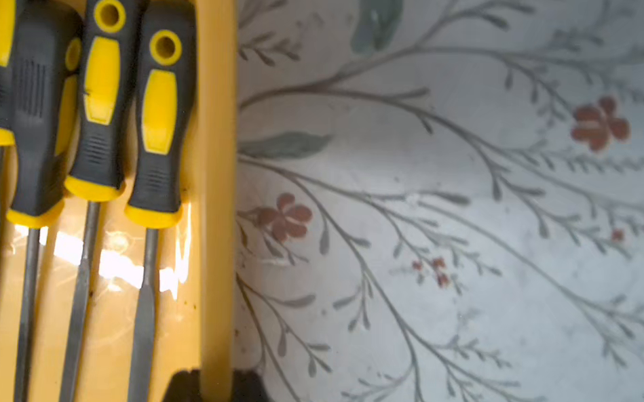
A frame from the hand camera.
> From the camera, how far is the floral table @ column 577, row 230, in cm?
15.8 cm
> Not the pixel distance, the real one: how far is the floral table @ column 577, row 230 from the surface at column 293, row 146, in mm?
87 mm
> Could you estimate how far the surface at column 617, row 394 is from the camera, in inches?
7.1 in
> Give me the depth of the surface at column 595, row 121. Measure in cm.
14.6 cm
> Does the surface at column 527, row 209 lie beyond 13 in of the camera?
no
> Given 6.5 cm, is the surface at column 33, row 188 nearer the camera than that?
no
